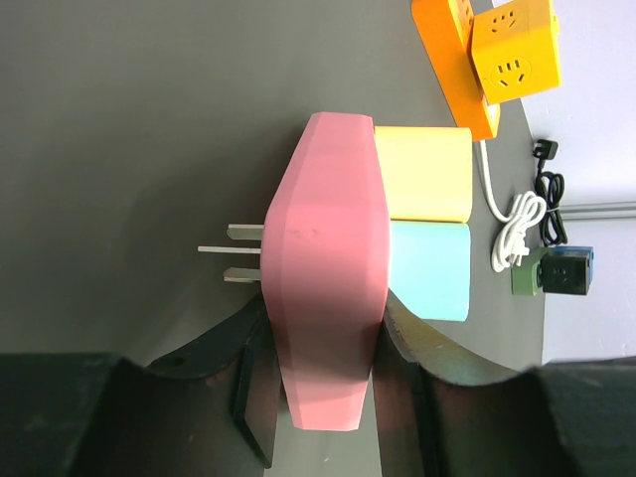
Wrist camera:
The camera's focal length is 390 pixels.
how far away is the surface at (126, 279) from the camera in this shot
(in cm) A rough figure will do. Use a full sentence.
Along the camera's viewing axis, the surface at (126, 279) is 13 cm out.
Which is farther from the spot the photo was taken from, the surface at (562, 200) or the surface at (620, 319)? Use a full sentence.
Checking the surface at (562, 200) against the surface at (620, 319), the farther from the camera turns out to be the surface at (562, 200).
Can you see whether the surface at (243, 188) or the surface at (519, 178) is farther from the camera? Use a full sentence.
Out of the surface at (243, 188) and the surface at (519, 178), the one further from the camera is the surface at (519, 178).
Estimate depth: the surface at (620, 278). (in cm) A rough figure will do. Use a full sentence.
Seen from the camera, the surface at (620, 278) lies at a depth of 80 cm.
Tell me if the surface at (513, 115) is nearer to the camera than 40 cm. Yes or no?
No.
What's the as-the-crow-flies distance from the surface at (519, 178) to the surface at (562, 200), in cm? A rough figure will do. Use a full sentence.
As the crow flies, the surface at (519, 178) to the surface at (562, 200) is 36 cm.
